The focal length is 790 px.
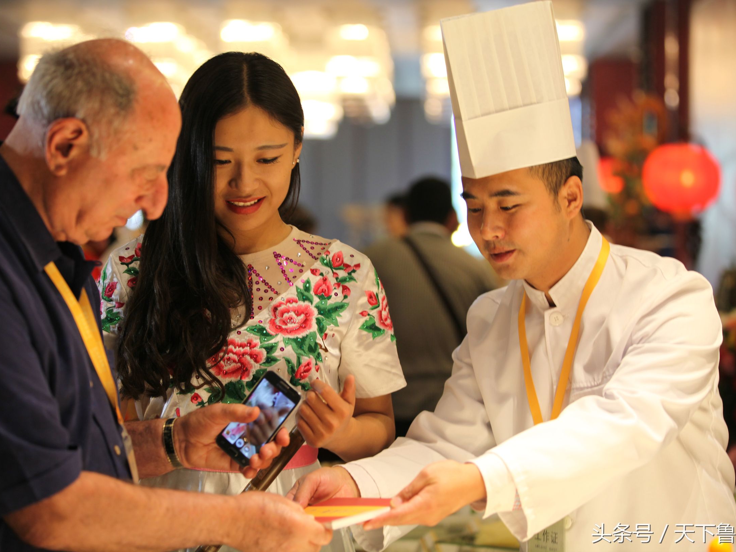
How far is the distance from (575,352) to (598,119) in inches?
339

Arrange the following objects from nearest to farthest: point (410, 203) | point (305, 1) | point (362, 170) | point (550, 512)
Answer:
point (550, 512)
point (410, 203)
point (305, 1)
point (362, 170)

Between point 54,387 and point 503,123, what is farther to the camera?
point 503,123

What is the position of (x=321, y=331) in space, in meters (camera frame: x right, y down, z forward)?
(-0.09, 0.11, 1.61)

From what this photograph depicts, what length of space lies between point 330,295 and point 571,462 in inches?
23.1

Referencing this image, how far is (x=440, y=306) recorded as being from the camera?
3.12 meters

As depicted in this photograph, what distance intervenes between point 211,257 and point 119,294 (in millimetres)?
212

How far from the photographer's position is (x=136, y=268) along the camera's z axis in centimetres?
165

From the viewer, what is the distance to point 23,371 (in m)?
1.00

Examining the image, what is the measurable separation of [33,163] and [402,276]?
7.06ft

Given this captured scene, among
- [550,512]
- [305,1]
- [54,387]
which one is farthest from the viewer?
[305,1]

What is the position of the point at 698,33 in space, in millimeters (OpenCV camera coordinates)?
(2650, -1943, 6399)

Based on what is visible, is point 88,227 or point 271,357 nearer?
point 88,227

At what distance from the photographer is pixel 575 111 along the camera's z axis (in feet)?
34.1

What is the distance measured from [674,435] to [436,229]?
2.22 metres

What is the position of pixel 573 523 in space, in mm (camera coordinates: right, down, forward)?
(397, 478, 1538)

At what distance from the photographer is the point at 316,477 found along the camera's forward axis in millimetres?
1503

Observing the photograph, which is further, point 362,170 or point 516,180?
point 362,170

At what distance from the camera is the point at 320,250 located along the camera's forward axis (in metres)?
1.71

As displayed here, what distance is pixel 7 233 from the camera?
1.06 m

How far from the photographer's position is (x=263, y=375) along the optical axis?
4.55 ft

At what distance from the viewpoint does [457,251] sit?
3.29 meters

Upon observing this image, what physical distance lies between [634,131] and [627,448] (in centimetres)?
529
